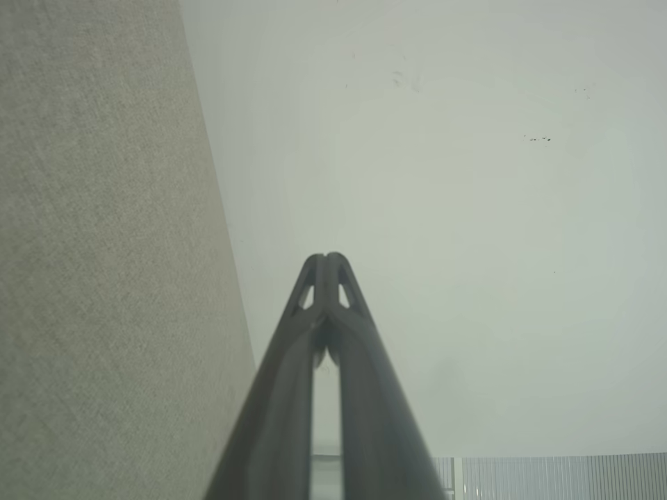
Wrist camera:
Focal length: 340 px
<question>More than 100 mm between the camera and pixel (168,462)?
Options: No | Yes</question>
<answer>Yes</answer>
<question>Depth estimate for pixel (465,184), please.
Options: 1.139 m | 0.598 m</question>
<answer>0.598 m</answer>
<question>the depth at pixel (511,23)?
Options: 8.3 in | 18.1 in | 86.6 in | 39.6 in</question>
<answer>18.1 in</answer>
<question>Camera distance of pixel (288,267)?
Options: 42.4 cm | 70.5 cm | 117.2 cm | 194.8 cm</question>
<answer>70.5 cm</answer>
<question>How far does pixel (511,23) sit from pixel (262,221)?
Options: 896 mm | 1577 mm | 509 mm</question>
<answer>509 mm</answer>
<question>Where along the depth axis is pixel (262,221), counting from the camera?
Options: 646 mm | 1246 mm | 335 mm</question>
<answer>646 mm</answer>
